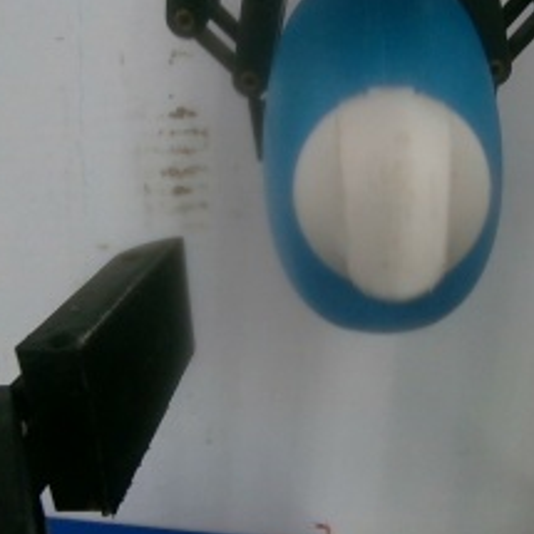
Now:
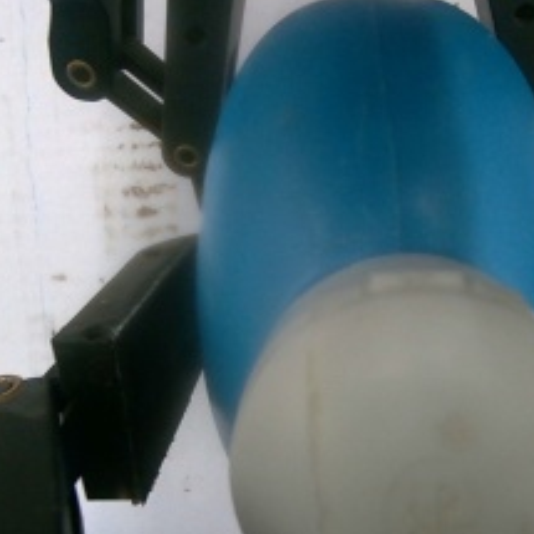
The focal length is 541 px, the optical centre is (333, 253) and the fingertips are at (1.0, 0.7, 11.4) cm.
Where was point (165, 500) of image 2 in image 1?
[187, 452]
